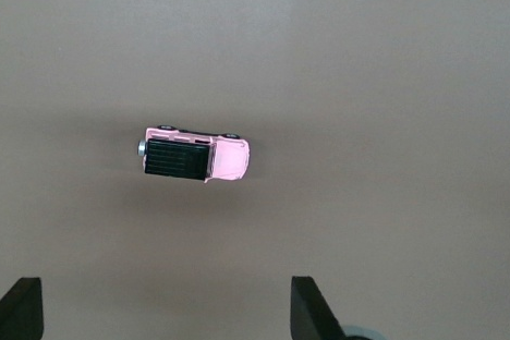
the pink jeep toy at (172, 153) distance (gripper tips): 32 centimeters
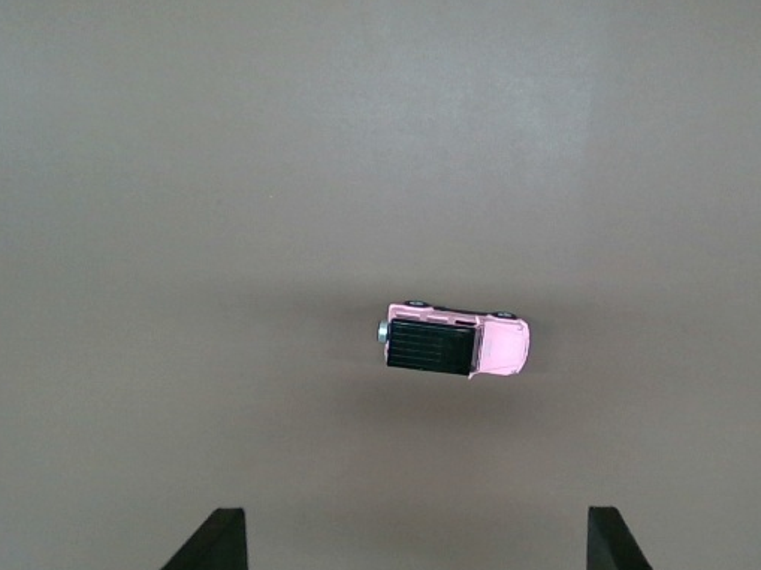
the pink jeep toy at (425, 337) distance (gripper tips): 32 centimeters
